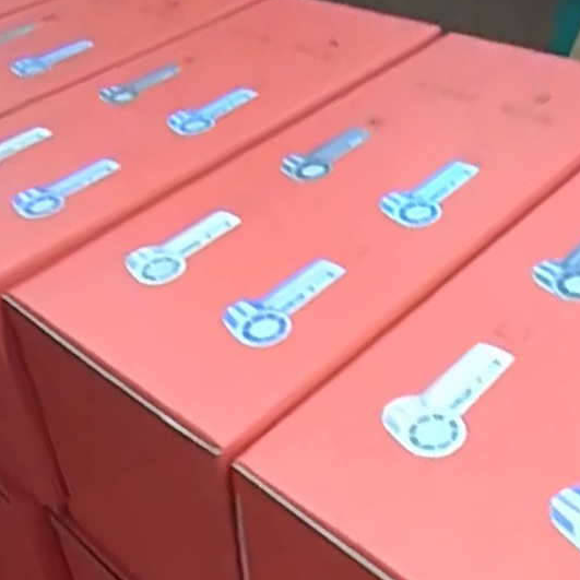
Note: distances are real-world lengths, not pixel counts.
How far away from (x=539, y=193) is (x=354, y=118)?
60 mm

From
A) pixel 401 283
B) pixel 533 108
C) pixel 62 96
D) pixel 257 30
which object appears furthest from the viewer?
pixel 257 30

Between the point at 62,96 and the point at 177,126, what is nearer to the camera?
the point at 177,126

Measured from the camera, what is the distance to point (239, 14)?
30.8 centimetres

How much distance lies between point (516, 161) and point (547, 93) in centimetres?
3.7

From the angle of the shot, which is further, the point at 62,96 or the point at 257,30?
the point at 257,30

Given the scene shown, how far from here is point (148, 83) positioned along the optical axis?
267 mm

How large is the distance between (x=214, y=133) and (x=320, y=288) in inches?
2.95

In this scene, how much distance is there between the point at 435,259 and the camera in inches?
7.57

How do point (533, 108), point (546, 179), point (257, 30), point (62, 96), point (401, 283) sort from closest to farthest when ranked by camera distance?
point (401, 283) < point (546, 179) < point (533, 108) < point (62, 96) < point (257, 30)

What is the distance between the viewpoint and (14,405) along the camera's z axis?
0.224m

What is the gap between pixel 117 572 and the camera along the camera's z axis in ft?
0.758

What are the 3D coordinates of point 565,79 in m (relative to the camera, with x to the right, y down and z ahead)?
(0.080, -0.062, 0.249)

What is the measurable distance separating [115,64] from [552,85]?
5.57 inches

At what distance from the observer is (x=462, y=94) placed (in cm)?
24.8

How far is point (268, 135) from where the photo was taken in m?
0.239

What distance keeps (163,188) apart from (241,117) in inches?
1.58

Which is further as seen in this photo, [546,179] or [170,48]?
[170,48]

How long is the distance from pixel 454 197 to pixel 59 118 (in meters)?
0.127

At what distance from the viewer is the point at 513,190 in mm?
210

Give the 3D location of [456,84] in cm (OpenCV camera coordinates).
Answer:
(5.0, -6.2, 25.4)

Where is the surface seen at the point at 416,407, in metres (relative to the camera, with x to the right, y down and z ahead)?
(0.023, 0.022, 0.155)

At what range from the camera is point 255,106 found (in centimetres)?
24.6
